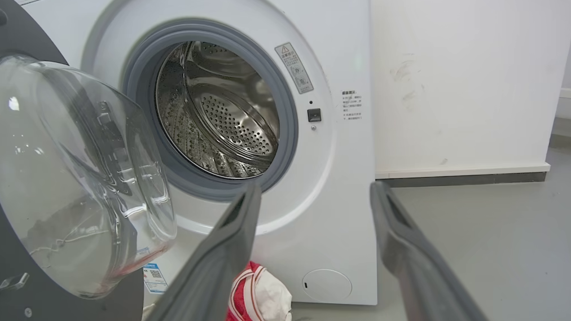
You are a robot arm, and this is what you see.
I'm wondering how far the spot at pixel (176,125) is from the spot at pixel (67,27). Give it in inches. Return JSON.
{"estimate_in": 14}
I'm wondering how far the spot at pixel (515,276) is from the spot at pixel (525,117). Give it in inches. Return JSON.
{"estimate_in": 23}
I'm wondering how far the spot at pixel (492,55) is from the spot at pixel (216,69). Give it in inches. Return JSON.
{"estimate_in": 34}
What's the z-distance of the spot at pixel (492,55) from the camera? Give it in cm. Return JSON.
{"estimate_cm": 84}
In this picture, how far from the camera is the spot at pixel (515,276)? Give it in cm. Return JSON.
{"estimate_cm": 63}
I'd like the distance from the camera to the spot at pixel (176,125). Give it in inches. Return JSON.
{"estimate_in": 33}
